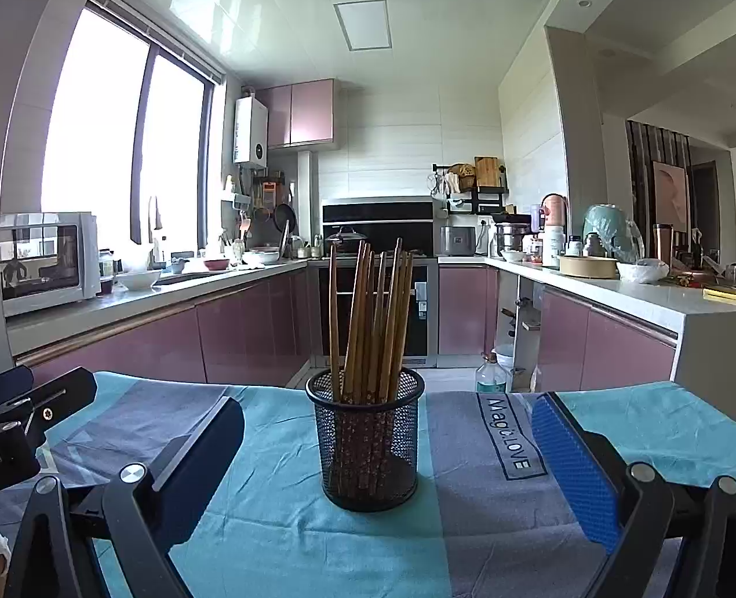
What is the depth value of pixel (160, 36)? Answer: around 1386 mm
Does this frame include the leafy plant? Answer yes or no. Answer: no
Does this frame include the tablecloth? Answer yes or no. Answer: yes
